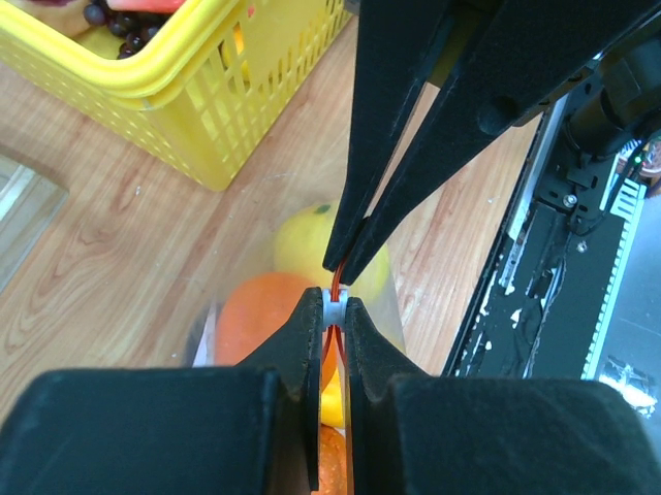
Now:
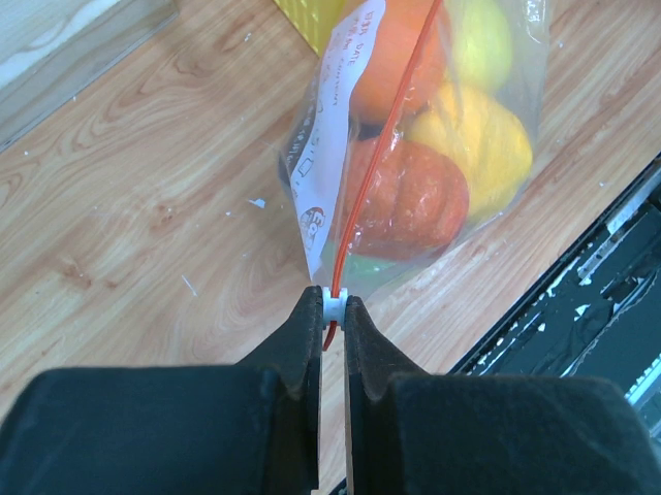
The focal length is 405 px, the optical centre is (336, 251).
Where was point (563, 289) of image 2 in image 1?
[493, 304]
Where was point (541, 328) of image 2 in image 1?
[488, 346]
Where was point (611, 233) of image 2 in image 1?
[515, 238]
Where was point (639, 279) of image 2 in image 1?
[553, 270]
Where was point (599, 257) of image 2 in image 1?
[513, 262]
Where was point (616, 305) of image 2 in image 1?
[542, 300]
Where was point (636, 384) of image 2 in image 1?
[587, 362]
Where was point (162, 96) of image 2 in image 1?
[78, 271]
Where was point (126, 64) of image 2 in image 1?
[34, 255]
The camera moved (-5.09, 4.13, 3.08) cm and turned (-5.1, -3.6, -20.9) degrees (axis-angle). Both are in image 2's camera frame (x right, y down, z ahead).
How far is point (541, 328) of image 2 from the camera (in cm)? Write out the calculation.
Match in image 1: (488, 346)
Lens distortion: small
Corrected for the turn = (488, 346) rotated by (5.1, 3.6, 20.9) degrees = (475, 363)
Shift in x = 475 - 541 = -66 px
Pixels from centre = 475 - 336 = 139 px
Depth = (focal length * move right - pixels from centre * move ahead) / shift = (405 * (-5.09) - 139 * 3.08) / (-66) = (-2061.45 - 428.12) / (-66) = -2489.57 / (-66) = 37.7 cm
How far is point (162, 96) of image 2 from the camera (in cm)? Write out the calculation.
Match in image 1: (78, 271)
Lens distortion: small
Corrected for the turn = (78, 271) rotated by (5.1, 3.6, 20.9) degrees = (126, 149)
Shift in y = 149 - 96 = 53 px
Pixels from centre = 149 - 251 = -102 px
Depth = (focal length * move down - pixels from centre * move ahead) / shift = (405 * 4.13 - (-102) * 3.08) / 53 = (1672.65 - (-314.16)) / 53 = 1986.81 / 53 = 37.5 cm
